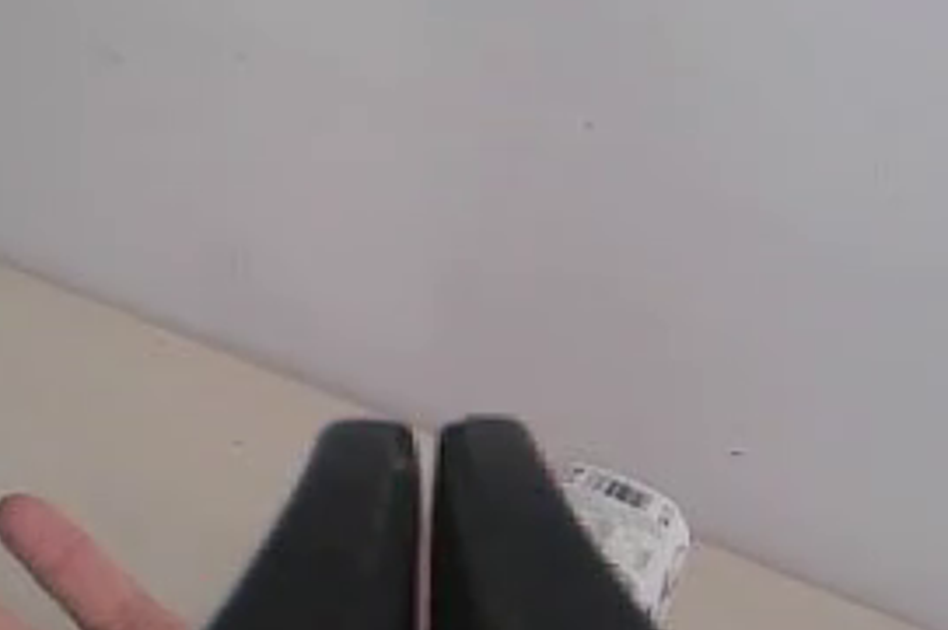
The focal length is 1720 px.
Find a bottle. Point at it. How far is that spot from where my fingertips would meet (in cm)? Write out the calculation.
Where the fingertips would meet: pixel (439, 548), depth: about 12.0 cm
Bottle: pixel (634, 526), depth: about 62.5 cm
Ahead = object depth - fingertip depth = 62.5 - 12.0 = 50.5 cm
Right of the fingertips: about 7.7 cm
Down from the fingertips: about 13.4 cm
Distance = sqrt(ahead^2 + right^2 + down^2) = sqrt(50.5^2 + 7.7^2 + 13.4^2) = 52.8 cm
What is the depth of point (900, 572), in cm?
71.5
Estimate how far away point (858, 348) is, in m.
0.698
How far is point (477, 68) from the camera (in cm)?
73.5
